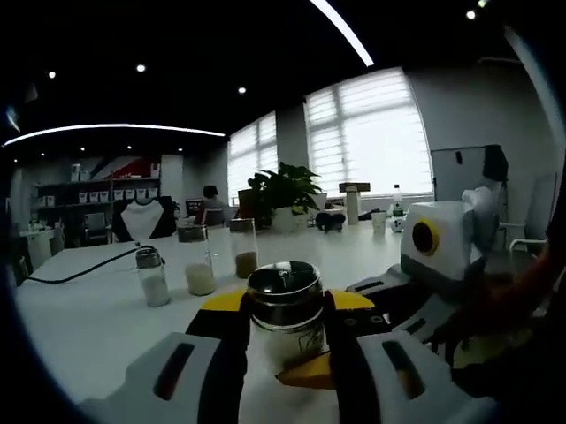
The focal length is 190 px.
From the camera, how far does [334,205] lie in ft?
5.703

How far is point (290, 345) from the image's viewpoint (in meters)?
0.091

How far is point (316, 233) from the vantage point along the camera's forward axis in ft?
2.772

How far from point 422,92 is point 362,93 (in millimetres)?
876

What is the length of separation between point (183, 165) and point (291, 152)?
3.534 meters

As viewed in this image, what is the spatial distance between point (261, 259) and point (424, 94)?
2524 mm

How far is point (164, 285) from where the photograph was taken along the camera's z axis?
230mm

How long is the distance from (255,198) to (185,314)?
83.3 centimetres

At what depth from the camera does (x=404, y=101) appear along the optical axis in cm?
171.7

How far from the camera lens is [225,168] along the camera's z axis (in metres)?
4.311

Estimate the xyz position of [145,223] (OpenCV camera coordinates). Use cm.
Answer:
(-87.4, 8.0, 88.6)

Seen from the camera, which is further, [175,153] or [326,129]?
[175,153]

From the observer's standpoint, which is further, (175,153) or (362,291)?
(175,153)

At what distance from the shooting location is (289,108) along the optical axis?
9.476 ft

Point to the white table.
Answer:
[89,318]

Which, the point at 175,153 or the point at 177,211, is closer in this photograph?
the point at 177,211

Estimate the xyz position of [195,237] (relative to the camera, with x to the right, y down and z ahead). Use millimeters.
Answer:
(-150, 43, 271)

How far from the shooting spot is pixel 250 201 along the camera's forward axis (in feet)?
3.453
